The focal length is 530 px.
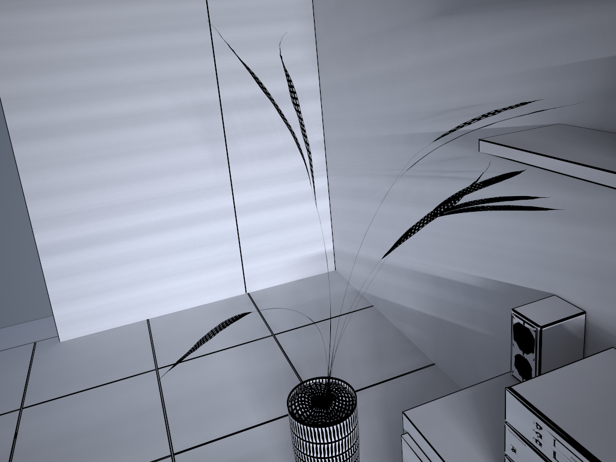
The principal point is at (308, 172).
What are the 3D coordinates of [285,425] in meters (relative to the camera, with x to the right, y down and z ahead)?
(-0.09, 1.03, 2.16)

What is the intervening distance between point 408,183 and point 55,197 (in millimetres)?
1805

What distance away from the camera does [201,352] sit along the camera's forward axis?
107 inches

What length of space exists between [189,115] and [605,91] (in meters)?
2.11

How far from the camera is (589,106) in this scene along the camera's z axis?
4.63ft

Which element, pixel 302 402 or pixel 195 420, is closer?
pixel 302 402

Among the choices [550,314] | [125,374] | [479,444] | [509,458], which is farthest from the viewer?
[125,374]

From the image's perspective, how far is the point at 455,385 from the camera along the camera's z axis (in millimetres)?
2297

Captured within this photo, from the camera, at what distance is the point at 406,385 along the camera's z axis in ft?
7.61

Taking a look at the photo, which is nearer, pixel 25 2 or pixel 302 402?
pixel 302 402

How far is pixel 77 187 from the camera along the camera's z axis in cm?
279

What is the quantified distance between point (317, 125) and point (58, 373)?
192 centimetres

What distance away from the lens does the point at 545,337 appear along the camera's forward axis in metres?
1.50

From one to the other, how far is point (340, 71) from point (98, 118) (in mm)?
1289

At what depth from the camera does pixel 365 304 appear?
9.90 feet

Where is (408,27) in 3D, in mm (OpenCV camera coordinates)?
(407, -588, 2155)

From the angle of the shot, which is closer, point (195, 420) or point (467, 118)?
point (467, 118)

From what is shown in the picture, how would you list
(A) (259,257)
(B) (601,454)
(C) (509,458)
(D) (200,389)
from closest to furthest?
(B) (601,454) → (C) (509,458) → (D) (200,389) → (A) (259,257)

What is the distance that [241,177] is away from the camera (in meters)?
3.10

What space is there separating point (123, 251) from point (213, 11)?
1405 mm

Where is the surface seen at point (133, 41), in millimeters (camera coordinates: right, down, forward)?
(-898, -672, 2734)

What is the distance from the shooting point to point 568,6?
4.64ft

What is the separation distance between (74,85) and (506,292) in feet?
7.29
